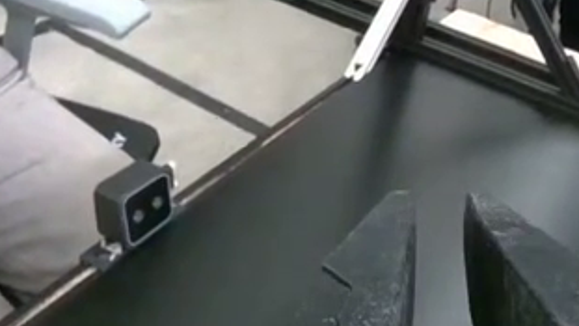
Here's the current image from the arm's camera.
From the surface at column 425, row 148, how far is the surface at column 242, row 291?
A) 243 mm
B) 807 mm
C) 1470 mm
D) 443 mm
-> A
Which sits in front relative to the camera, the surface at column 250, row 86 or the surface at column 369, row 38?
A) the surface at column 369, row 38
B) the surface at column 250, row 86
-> A
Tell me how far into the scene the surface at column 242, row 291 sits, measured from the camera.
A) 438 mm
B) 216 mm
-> A
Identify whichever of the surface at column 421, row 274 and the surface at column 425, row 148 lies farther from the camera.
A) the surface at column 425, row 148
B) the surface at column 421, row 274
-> A
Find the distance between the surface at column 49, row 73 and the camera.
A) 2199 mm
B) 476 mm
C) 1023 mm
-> A
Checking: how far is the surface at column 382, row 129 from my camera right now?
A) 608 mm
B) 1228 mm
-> A
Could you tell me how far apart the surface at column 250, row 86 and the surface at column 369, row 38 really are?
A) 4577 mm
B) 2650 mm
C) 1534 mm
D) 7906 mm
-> C
